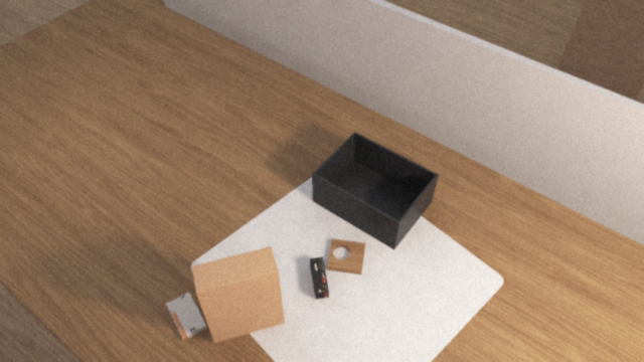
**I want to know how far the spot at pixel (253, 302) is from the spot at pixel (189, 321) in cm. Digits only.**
15

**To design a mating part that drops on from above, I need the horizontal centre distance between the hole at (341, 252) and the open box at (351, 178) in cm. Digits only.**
14

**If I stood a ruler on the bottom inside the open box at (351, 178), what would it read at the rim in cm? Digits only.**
8

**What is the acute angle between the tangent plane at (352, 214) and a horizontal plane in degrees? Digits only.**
90

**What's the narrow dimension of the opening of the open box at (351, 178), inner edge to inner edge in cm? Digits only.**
13

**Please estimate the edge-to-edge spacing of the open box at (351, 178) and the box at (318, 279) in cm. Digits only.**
11

